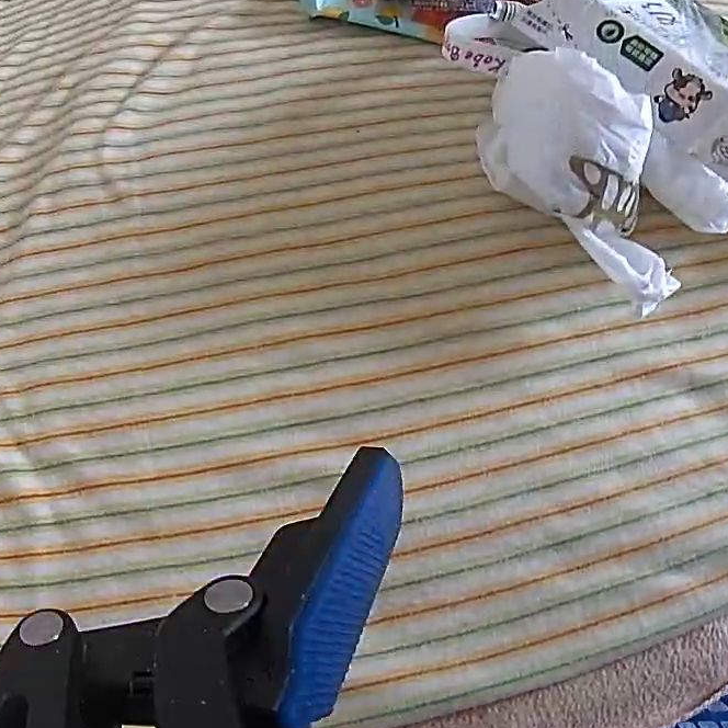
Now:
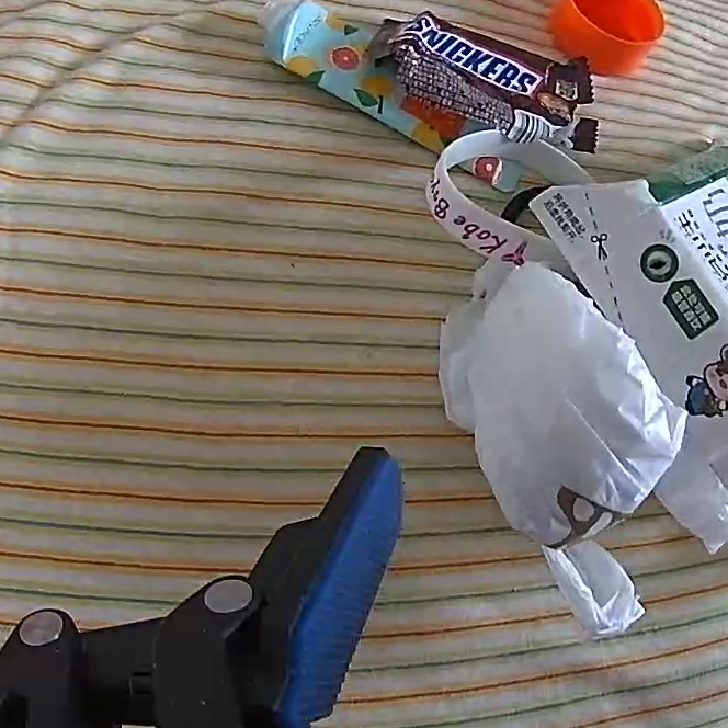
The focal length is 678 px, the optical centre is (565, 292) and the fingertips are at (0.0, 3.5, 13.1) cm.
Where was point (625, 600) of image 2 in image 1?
[660, 271]
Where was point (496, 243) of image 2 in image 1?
[498, 64]
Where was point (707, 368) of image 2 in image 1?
[666, 88]
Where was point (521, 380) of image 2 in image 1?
[525, 104]
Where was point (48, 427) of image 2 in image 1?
[195, 269]
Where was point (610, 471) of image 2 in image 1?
[602, 137]
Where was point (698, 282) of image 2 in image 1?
[642, 36]
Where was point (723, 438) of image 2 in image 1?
[695, 133]
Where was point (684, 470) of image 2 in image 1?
[671, 160]
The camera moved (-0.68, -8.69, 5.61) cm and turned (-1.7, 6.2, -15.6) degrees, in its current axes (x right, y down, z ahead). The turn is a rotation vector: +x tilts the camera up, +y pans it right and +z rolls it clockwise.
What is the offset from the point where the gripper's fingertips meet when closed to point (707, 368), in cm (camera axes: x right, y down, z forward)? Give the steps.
In image 1: (666, 88)
Lens distortion: small
With the camera's turn undone = (666, 88) rotated by (1.7, -6.2, 15.6) degrees = (647, 94)
Shift in y = 94 - 368 = -274 px
Pixels from centre = 94 - 292 = -198 px
Depth = (focal length × move down - pixels from centre × move ahead) / shift = (678 × (-8.69) - (-198) × 5.61) / (-274) = (-5891.82 - (-1110.78)) / (-274) = -4781.04 / (-274) = 17.4 cm
Right of the camera = (x - centre x) × depth / focal length = (707 - 565) × 17.4 / 678 = 3.6 cm
Down from the camera = (y - centre y) × depth / focal length = (368 - 292) × 17.4 / 678 = 2.0 cm
Offset = (right, down, depth) - fingertips = (3.6, 2.0, 17.4) - (0.0, 3.5, 13.1) = (3.6, -1.5, 4.3) cm
If I closed now, would that point be between the fingertips? no
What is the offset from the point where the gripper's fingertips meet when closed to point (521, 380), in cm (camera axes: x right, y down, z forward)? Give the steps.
In image 1: (525, 104)
Lens distortion: small
With the camera's turn undone = (525, 104) rotated by (1.7, -6.2, 15.6) degrees = (507, 67)
Shift in y = 67 - 380 = -313 px
Pixels from centre = 67 - 292 = -225 px
Depth = (focal length × move down - pixels from centre × move ahead) / shift = (678 × (-8.69) - (-225) × 5.61) / (-313) = (-5891.82 - (-1262.25)) / (-313) = -4629.57 / (-313) = 14.8 cm
Right of the camera = (x - centre x) × depth / focal length = (521 - 565) × 14.8 / 678 = -1.0 cm
Down from the camera = (y - centre y) × depth / focal length = (380 - 292) × 14.8 / 678 = 1.9 cm
Offset = (right, down, depth) - fingertips = (-1.0, 1.9, 14.8) - (0.0, 3.5, 13.1) = (-1.0, -1.6, 1.7) cm
If I closed now, would that point be between the fingertips? no
